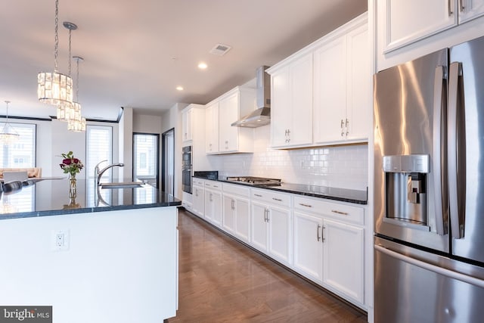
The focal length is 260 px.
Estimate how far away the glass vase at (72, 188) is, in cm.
220.2
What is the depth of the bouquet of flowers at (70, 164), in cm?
251.4
